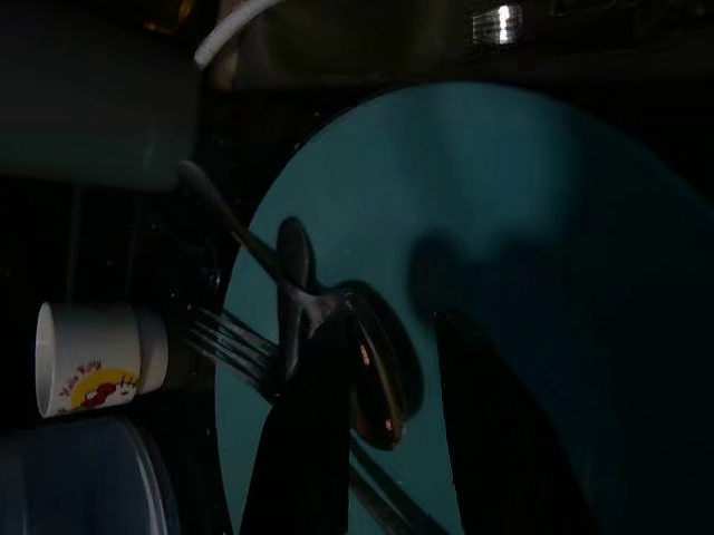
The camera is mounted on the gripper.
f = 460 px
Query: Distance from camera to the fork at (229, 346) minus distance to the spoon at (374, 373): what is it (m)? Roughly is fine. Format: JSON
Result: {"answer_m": 0.09}
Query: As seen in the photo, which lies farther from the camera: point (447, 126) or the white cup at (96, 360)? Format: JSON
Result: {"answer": "white cup at (96, 360)"}
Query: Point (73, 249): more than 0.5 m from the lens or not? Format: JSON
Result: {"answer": false}
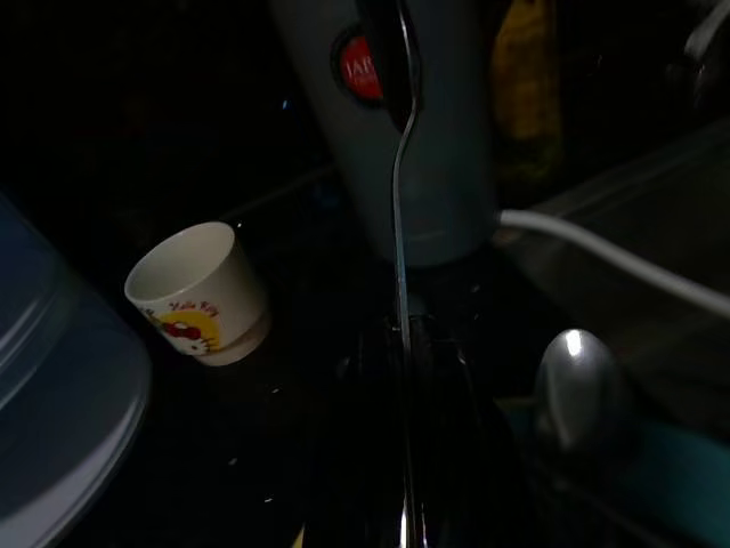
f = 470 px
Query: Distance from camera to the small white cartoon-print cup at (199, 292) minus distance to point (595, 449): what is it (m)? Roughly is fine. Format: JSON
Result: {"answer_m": 0.11}
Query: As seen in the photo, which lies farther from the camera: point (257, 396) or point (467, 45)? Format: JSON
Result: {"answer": "point (257, 396)"}
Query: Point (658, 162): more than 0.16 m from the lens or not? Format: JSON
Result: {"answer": true}
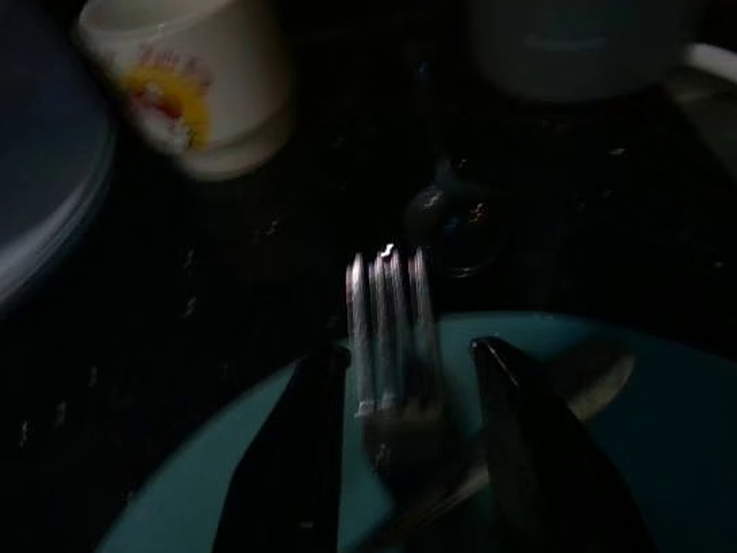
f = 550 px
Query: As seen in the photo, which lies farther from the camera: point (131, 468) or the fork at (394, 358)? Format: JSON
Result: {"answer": "point (131, 468)"}
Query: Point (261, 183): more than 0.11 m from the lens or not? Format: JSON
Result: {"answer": true}
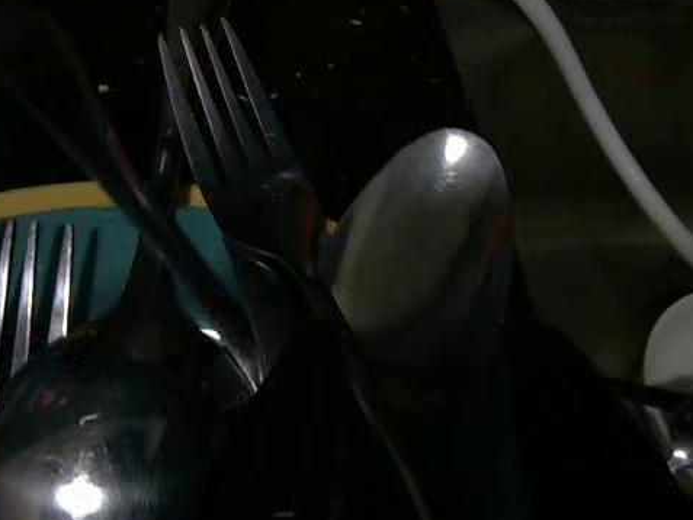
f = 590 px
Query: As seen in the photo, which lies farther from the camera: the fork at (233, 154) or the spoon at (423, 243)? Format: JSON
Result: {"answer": "fork"}
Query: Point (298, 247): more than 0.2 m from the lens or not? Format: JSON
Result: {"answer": false}
